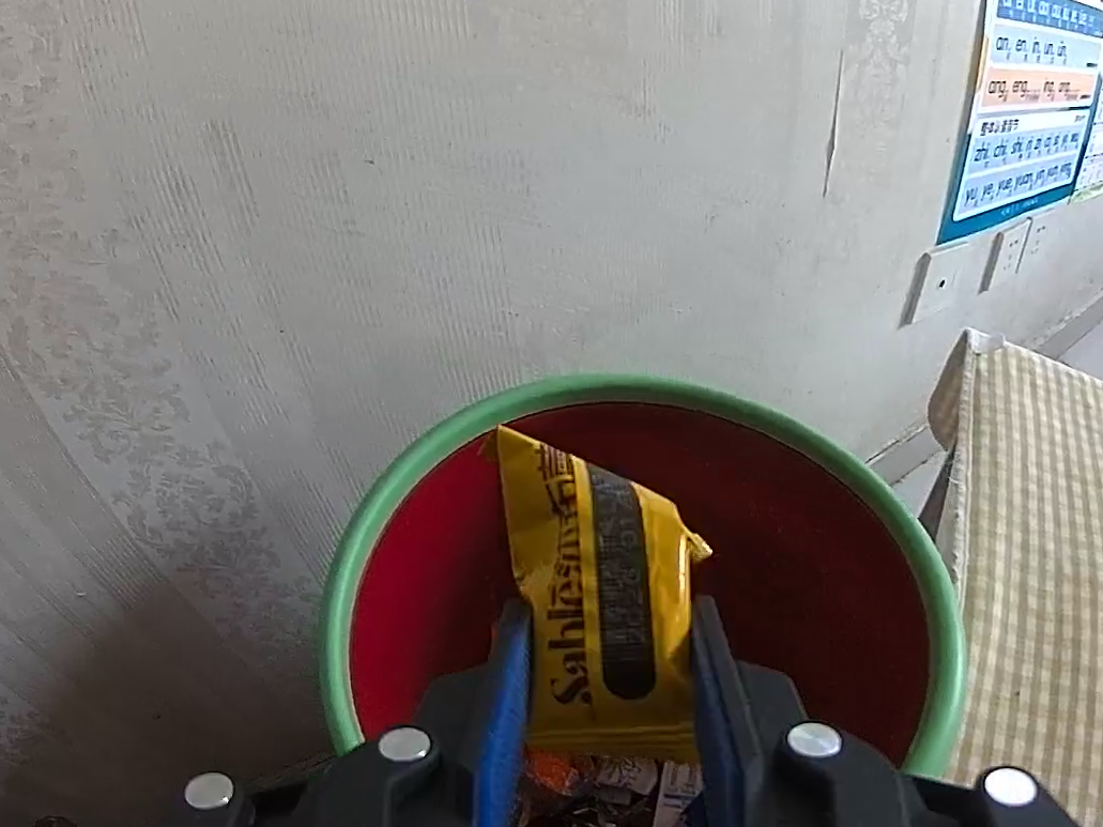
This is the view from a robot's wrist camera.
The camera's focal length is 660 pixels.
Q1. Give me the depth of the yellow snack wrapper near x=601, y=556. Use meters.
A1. 0.114 m.

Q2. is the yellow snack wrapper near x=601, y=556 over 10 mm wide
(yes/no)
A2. Yes.

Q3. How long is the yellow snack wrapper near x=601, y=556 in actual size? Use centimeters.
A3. 5.3 cm.

